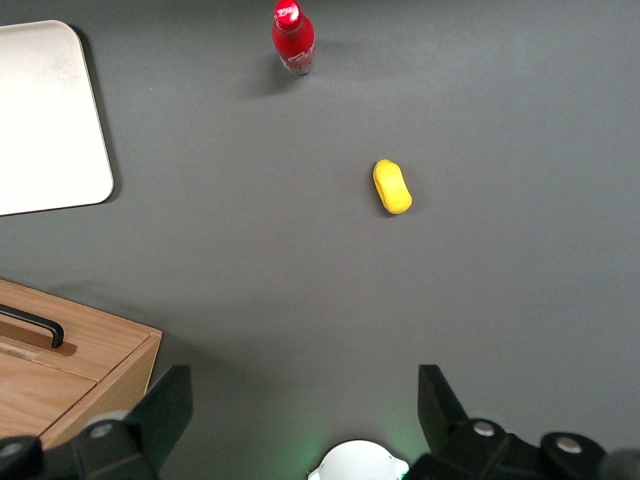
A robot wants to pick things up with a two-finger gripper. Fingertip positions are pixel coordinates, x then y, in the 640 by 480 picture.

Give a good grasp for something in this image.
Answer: [[371, 194], [407, 179]]

